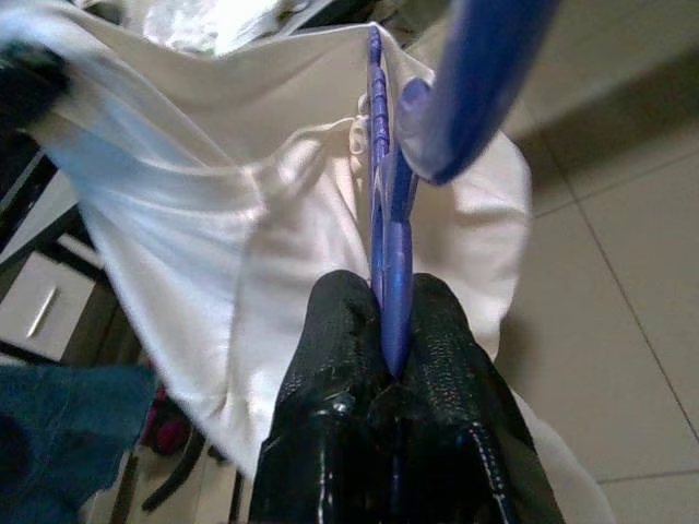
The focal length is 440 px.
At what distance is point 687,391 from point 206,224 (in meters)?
0.78

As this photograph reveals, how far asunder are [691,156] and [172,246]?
3.306ft

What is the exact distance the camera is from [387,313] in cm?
7.1

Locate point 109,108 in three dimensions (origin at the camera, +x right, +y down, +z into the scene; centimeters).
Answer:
(-7.1, -4.6, 13.4)

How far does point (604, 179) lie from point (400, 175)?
100.7cm

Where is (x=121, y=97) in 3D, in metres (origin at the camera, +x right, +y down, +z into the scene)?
(-0.067, -0.049, 0.133)

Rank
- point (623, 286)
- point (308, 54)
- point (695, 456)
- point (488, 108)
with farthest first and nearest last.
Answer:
1. point (623, 286)
2. point (695, 456)
3. point (308, 54)
4. point (488, 108)

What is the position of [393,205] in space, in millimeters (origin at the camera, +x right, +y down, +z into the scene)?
(8, -9, 78)

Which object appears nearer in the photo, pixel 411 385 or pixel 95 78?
pixel 411 385

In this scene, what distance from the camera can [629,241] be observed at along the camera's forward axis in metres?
0.82

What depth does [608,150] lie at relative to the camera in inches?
37.15

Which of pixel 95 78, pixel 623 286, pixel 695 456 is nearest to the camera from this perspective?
pixel 95 78

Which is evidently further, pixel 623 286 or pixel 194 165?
pixel 623 286

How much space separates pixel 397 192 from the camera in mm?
76

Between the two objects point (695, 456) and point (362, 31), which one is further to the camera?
point (695, 456)

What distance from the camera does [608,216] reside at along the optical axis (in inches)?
34.28

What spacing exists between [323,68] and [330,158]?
0.123 feet

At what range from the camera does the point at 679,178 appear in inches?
32.60

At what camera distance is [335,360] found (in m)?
0.06

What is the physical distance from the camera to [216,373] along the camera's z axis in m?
0.15

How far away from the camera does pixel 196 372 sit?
0.15 m

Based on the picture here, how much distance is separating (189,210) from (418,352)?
11.4cm

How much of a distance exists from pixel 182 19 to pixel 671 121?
928mm
